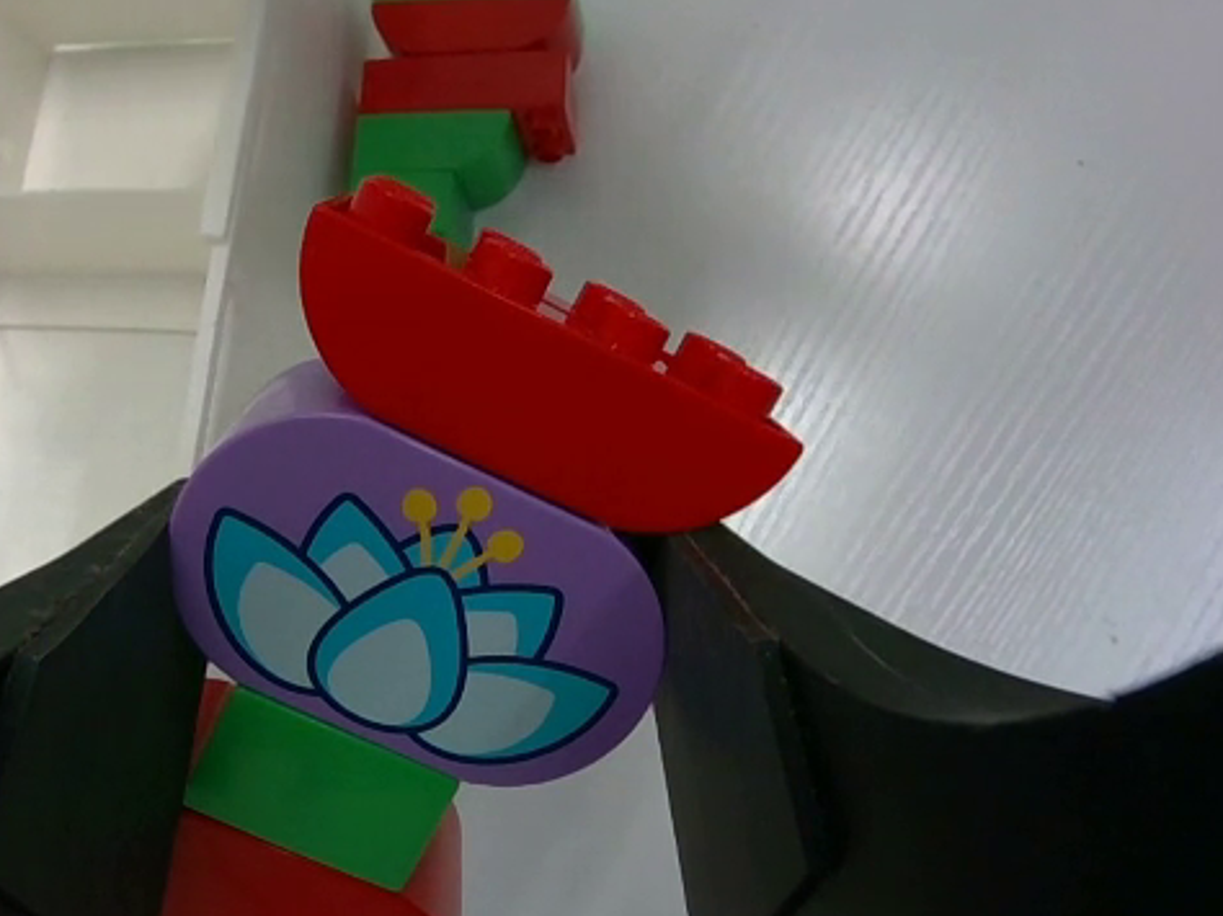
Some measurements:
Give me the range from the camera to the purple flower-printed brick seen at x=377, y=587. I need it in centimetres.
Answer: 12.1
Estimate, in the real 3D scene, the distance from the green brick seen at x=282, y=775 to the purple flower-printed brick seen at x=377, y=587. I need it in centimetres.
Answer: 3.1
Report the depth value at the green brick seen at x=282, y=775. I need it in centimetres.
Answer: 13.0
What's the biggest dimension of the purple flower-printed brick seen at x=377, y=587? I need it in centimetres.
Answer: 6.2
